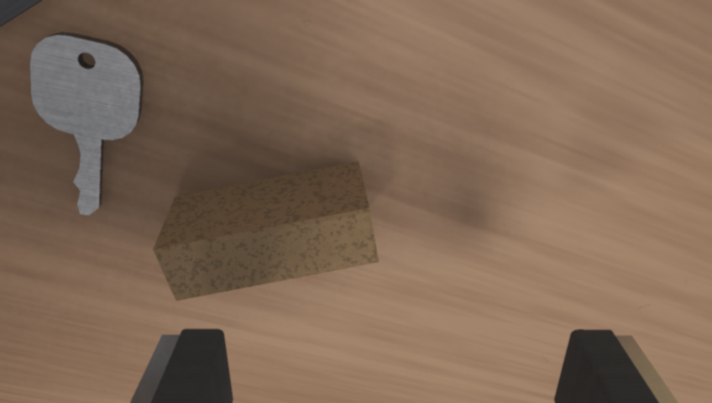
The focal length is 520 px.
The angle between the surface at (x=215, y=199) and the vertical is 0 deg.
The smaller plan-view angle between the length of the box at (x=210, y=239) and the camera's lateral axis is 9 deg.
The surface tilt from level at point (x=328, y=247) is 0 deg.
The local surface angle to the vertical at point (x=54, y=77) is 90 deg.
